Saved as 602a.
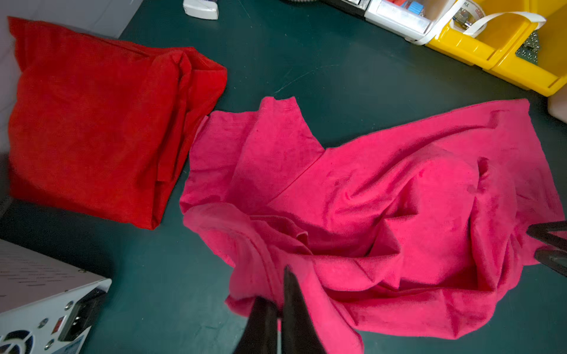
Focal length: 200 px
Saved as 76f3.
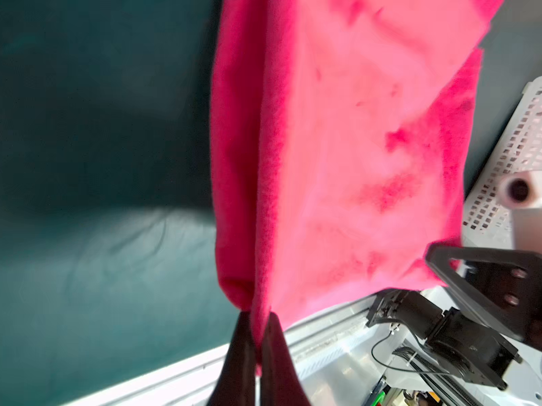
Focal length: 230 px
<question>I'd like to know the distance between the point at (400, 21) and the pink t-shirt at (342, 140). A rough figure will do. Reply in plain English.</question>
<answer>They're about 7 cm apart.</answer>
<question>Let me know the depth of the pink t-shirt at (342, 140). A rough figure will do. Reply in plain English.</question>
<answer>About 13 cm.</answer>
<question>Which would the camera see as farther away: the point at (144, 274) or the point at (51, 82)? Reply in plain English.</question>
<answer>The point at (144, 274) is more distant.</answer>
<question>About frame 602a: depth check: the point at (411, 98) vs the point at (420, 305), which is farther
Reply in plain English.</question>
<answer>It's the point at (411, 98).</answer>
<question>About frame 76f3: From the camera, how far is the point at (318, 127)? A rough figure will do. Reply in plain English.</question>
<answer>Close to 11 cm.</answer>
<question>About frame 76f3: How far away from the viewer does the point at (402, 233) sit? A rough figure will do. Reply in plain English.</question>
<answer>Its depth is about 20 cm.</answer>
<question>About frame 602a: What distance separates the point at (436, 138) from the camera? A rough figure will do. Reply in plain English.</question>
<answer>It's roughly 32 cm from the lens.</answer>
